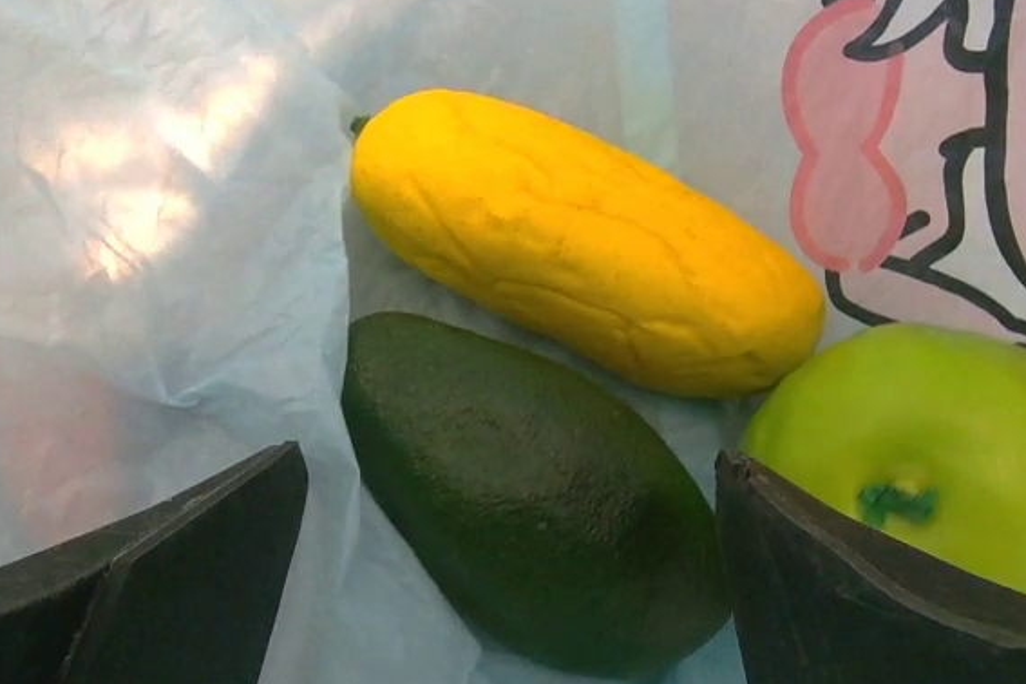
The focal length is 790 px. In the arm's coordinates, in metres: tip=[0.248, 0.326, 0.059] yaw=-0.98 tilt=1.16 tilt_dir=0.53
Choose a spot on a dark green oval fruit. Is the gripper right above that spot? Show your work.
Dark green oval fruit: pixel (531, 500)
Spot straight below the gripper: (501, 468)
Offset right in the picture ≈ 0.006 m
Offset up in the picture ≈ -0.005 m
Picture right, in the arm's axes = (cos(yaw), sin(yaw)) = (cos(-0.98), sin(-0.98)) = (0.557, -0.830)
Picture up, in the arm's axes = (-sin(yaw), cos(yaw)) = (0.830, 0.557)
Move = offset right × picture right + offset up × picture up = 0.006 × (0.557, -0.830) + (-0.005) × (0.830, 0.557) = (-0.001, -0.008) m
New position = tip + move = (0.248, 0.326) + (-0.001, -0.008) = (0.247, 0.318) m
Distance to move = √((-0.001)² + (-0.008)²) = 0.008 m
Lined up (within 0.02 m)? 0.008 < 0.02, so yes
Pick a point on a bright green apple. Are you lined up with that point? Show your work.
Bright green apple: pixel (947, 462)
Spot straight below the gripper: (501, 468)
Offset right in the picture ≈ 0.082 m
Offset up in the picture ≈ 0.000 m
Picture right, in the arm's axes = (cos(yaw), sin(yaw)) = (cos(-0.98), sin(-0.98)) = (0.557, -0.830)
Picture up, in the arm's axes = (-sin(yaw), cos(yaw)) = (0.830, 0.557)
Move = offset right × picture right + offset up × picture up = 0.082 × (0.557, -0.830) + 0.000 × (0.830, 0.557) = (0.046, -0.068) m
New position = tip + move = (0.248, 0.326) + (0.046, -0.068) = (0.294, 0.258) m
Distance to move = √(0.046² + (-0.068)²) = 0.082 m
Lined up (within 0.02 m)? 0.082 ≥ 0.02, so no
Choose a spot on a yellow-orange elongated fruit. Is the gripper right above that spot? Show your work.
Yellow-orange elongated fruit: pixel (587, 236)
Spot straight below the gripper: (501, 468)
Offset right in the picture ≈ 0.018 m
Offset up in the picture ≈ 0.050 m
Picture right, in the arm's axes = (cos(yaw), sin(yaw)) = (cos(-0.98), sin(-0.98)) = (0.557, -0.830)
Picture up, in the arm's axes = (-sin(yaw), cos(yaw)) = (0.830, 0.557)
Move = offset right × picture right + offset up × picture up = 0.018 × (0.557, -0.830) + 0.050 × (0.830, 0.557) = (0.052, 0.013) m
New position = tip + move = (0.248, 0.326) + (0.052, 0.013) = (0.300, 0.339) m
Distance to move = √(0.052² + 0.013²) = 0.054 m
Lined up (within 0.02 m)? 0.054 ≥ 0.02, so no
